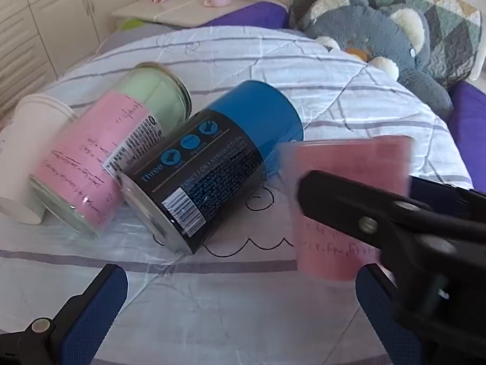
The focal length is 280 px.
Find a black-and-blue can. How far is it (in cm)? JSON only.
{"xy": [179, 187], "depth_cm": 13.7}
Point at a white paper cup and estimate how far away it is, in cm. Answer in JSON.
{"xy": [40, 118], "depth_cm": 18.0}
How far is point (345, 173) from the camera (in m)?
0.11
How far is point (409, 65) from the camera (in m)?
0.62
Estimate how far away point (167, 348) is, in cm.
13.5
